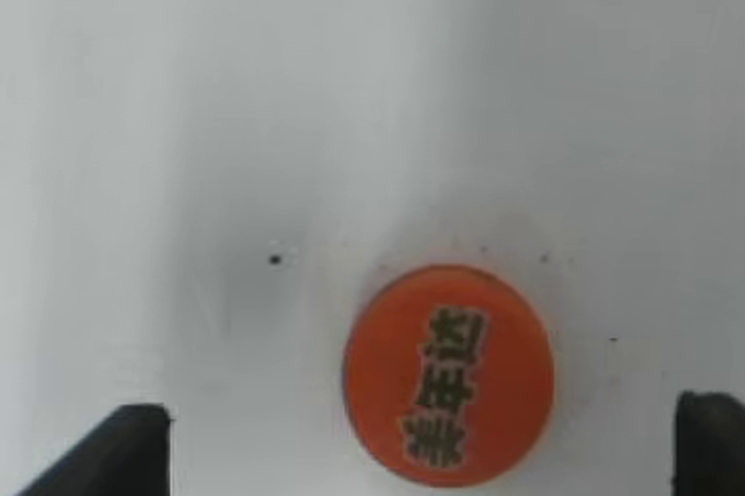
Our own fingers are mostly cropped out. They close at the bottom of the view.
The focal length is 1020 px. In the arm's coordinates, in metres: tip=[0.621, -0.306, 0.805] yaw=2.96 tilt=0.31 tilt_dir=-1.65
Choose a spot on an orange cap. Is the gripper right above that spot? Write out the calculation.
Orange cap: pixel (451, 362)
Spot straight below the gripper: (425, 461)
Offset right in the image ≈ 0.004 m
Offset up in the image ≈ 0.013 m
Image right, in the arm's axes = (cos(yaw), sin(yaw)) = (cos(2.96), sin(2.96)) = (-0.984, 0.181)
Image up, in the arm's axes = (-sin(yaw), cos(yaw)) = (-0.181, -0.984)
Move = offset right × image right + offset up × image up = 0.004 × (-0.984, 0.181) + 0.013 × (-0.181, -0.984) = (-0.006, -0.012) m
Goal = tip + move = (0.621, -0.306) + (-0.006, -0.012) = (0.615, -0.318) m
Distance to move = √((-0.006)² + (-0.012)²) = 0.013 m
Lined up (within 0.02 m)? 0.013 < 0.02, so yes
